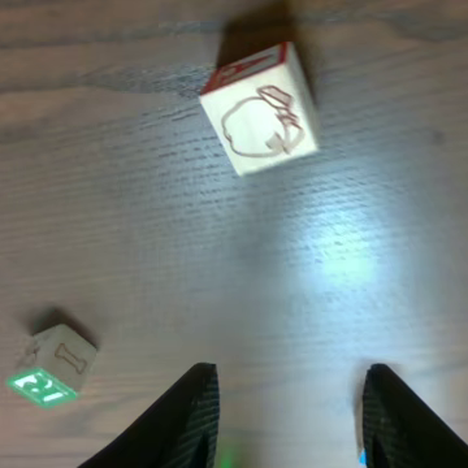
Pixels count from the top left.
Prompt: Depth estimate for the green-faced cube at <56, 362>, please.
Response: 22.8 cm

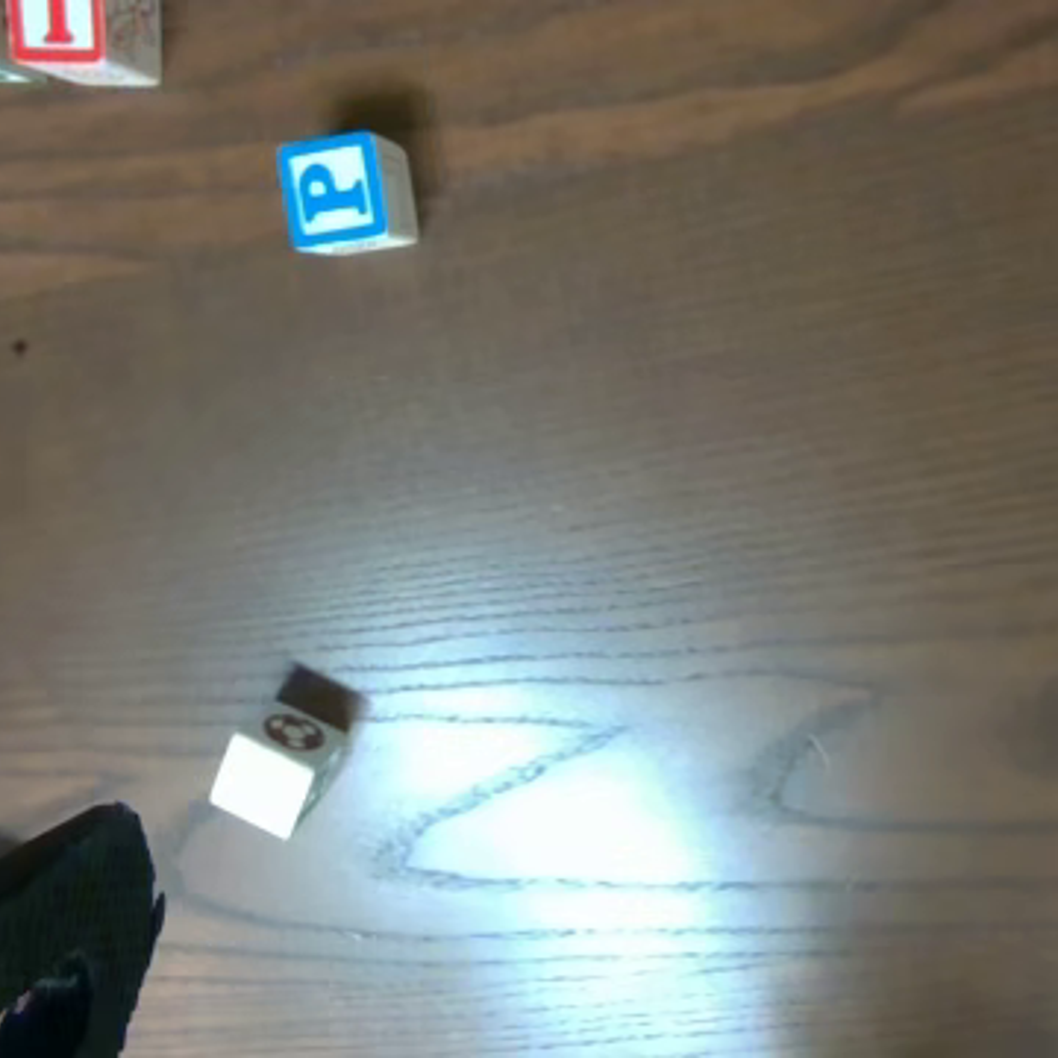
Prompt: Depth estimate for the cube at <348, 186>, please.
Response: 27.3 cm

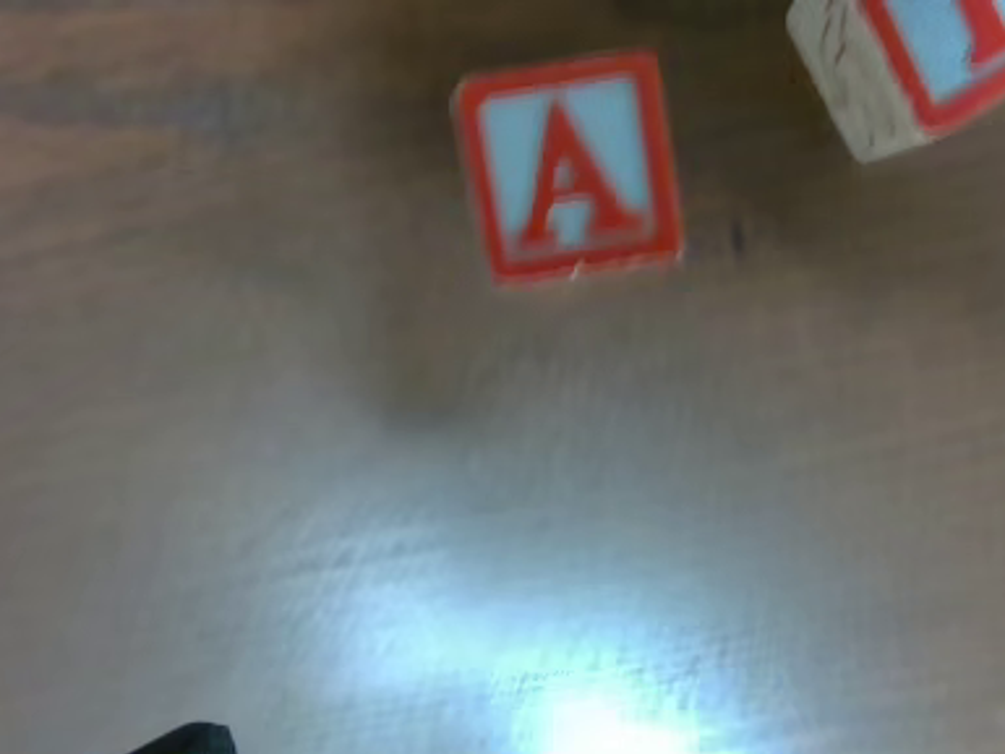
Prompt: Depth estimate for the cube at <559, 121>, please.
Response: 12.1 cm

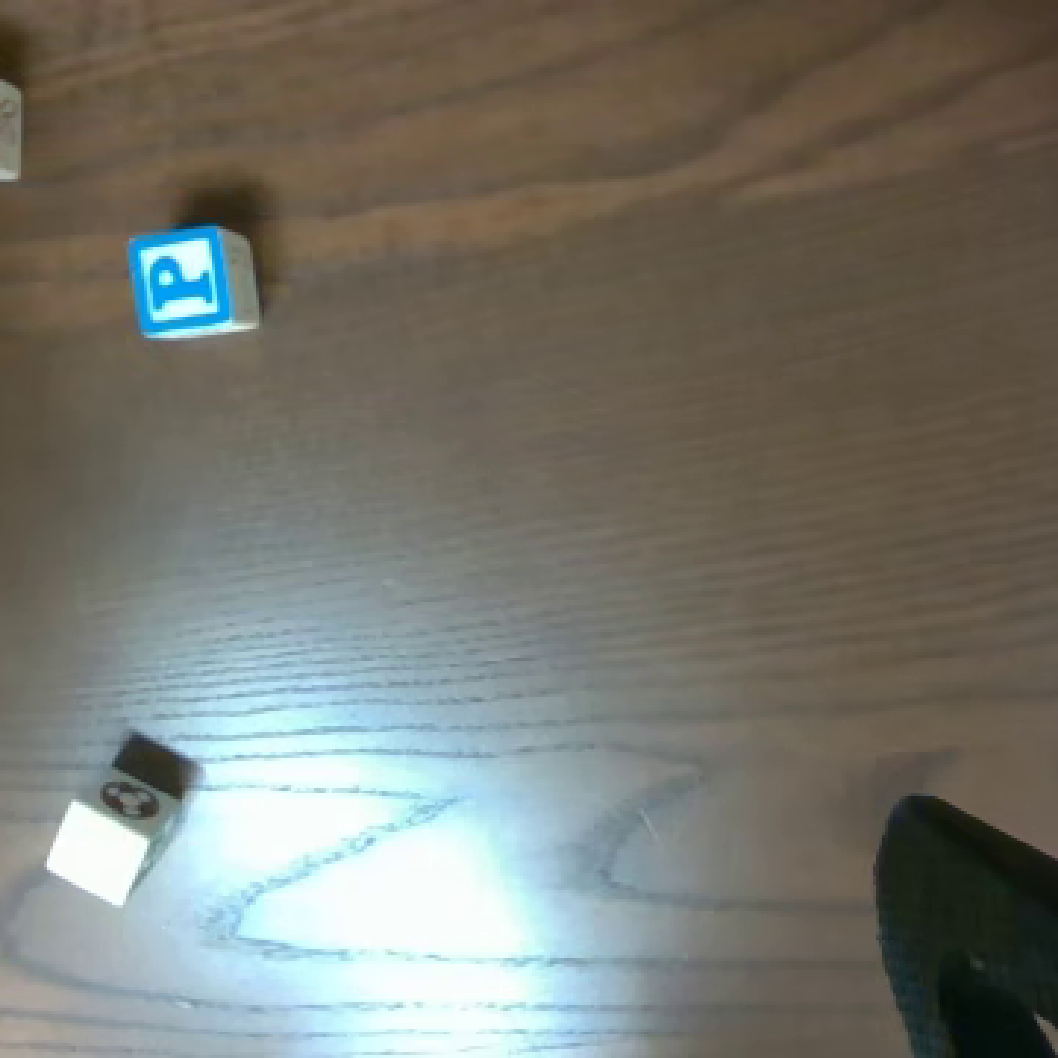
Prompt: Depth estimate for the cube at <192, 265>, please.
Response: 28.7 cm

